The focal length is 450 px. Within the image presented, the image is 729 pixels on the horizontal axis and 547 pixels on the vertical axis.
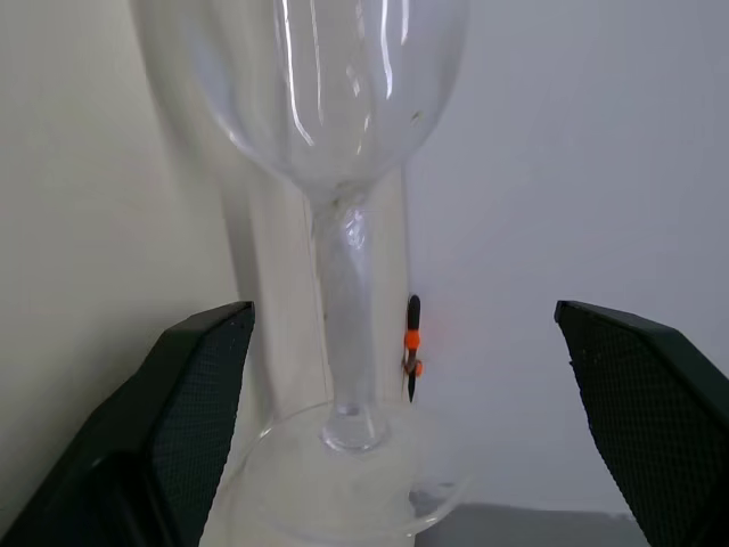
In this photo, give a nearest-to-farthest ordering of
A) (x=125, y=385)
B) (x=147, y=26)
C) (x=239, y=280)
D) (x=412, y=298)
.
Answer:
1. (x=125, y=385)
2. (x=147, y=26)
3. (x=239, y=280)
4. (x=412, y=298)

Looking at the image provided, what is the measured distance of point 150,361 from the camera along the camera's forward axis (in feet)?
0.22

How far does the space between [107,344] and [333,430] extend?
7.1 cm

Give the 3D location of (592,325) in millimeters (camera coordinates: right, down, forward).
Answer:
(47, 11, 88)

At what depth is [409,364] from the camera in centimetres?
62.6

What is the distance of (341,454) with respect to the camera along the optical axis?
0.13m

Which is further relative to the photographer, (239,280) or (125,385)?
(239,280)

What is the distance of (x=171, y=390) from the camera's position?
0.206 ft

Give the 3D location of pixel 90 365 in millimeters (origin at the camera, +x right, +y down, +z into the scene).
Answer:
(-47, 17, 79)

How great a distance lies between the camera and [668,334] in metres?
0.07

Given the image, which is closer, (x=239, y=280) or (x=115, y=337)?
(x=115, y=337)

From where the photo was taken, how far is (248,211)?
5.02 inches

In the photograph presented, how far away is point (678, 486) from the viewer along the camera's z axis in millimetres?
64

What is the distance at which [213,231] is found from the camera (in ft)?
0.37

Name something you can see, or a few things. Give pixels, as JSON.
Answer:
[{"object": "stem", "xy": [341, 286]}]

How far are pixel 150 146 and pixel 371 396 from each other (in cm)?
9.5

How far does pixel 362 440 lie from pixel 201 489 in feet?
0.22

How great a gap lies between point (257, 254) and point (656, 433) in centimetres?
10.4
